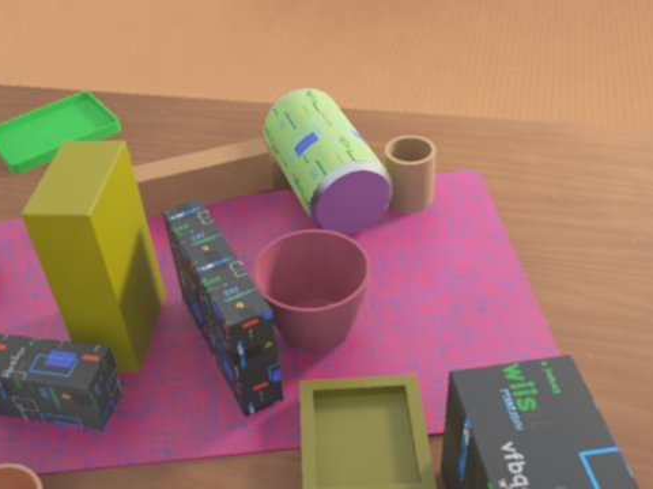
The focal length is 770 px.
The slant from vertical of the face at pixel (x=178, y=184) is 0°.
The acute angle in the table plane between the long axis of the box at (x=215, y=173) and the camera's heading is 75°.
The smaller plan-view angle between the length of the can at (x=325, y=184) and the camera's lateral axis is 69°.
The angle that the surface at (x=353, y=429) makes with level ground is 0°.
